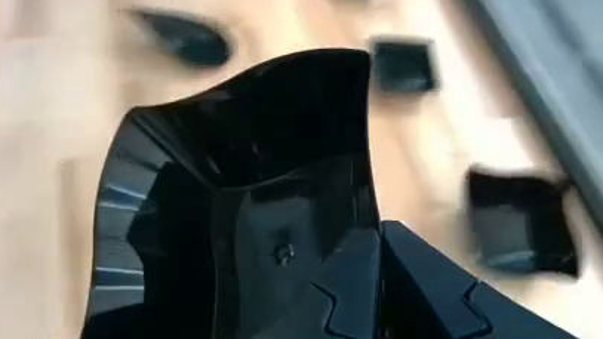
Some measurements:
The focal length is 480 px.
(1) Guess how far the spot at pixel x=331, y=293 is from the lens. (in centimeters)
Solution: Close to 7.0 centimeters.
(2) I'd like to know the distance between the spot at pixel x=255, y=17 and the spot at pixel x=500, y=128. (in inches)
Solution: Best guess: 10.1 inches.
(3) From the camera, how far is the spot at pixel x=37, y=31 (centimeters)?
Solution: Maybe 43.7 centimeters.
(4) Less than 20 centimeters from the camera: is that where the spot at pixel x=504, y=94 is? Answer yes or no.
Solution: No.
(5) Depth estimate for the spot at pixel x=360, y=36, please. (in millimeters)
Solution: 475 millimeters from the camera.
